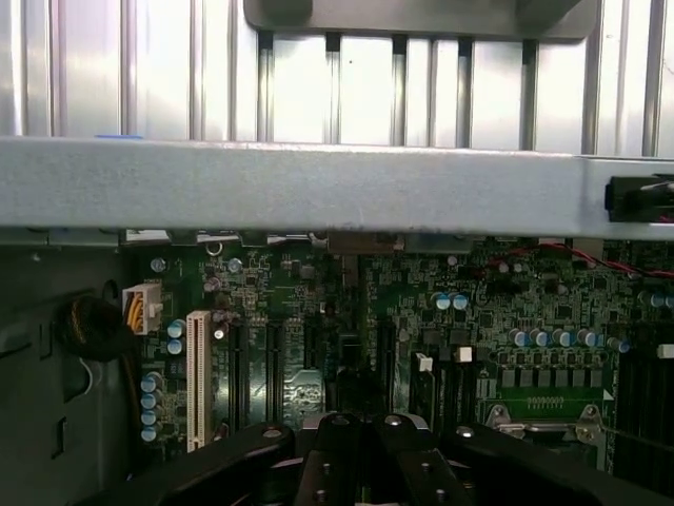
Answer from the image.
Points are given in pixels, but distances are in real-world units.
From the point at (226, 42) to the point at (460, 60) it is 5in.
Looking at the point at (460, 60) and the point at (218, 174), what sits nearer the lens is the point at (218, 174).
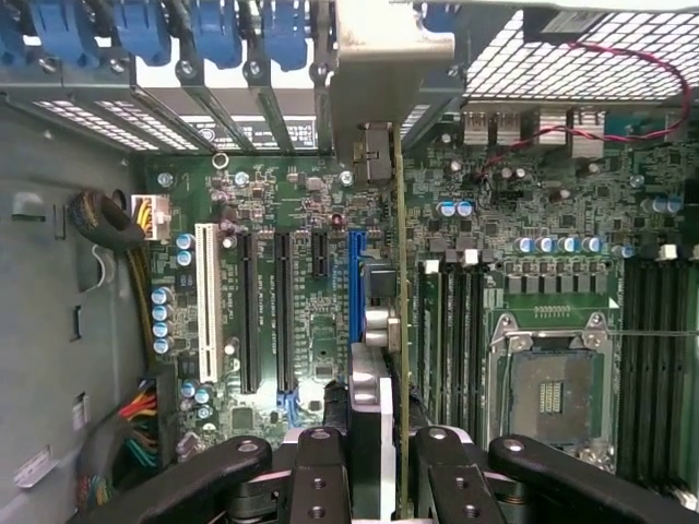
From the point at (590, 221) to the point at (504, 55) it is 5in.
Looking at the point at (504, 55) and the point at (590, 221), what sits nearer the lens is the point at (504, 55).
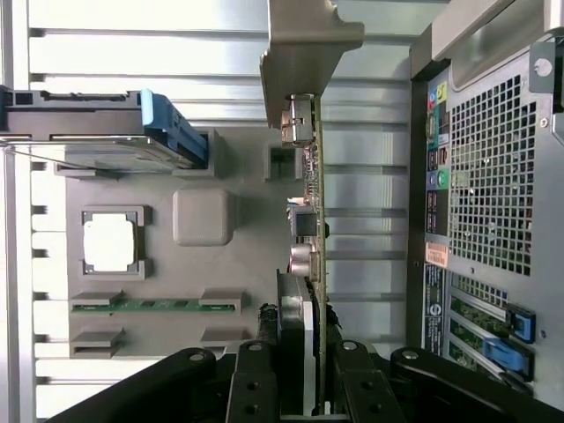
From the point at (422, 151) to the point at (486, 271) it is 5in.
Looking at the point at (86, 384) and the point at (486, 271), what sits nearer the lens is the point at (486, 271).
